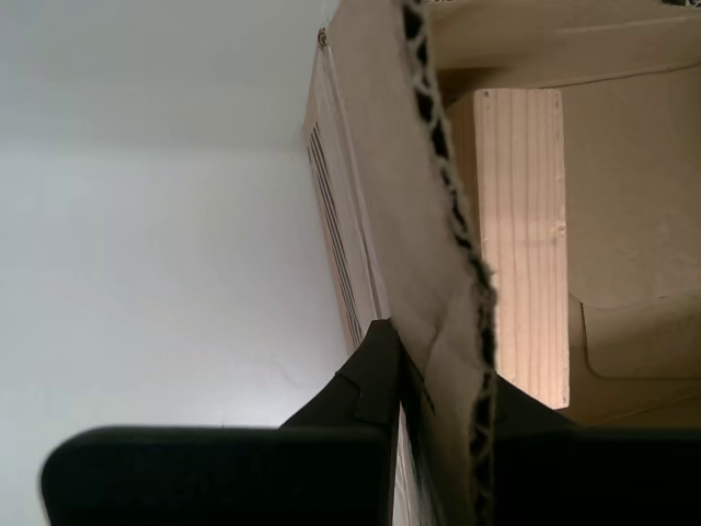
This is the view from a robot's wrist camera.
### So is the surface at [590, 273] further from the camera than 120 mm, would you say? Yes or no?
Yes.

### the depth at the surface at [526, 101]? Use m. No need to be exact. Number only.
0.15

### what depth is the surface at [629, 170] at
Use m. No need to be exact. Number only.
0.22

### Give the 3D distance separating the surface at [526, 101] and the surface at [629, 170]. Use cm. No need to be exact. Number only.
10

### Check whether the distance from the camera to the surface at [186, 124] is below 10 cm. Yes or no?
No.

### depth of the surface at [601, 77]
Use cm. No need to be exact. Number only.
20

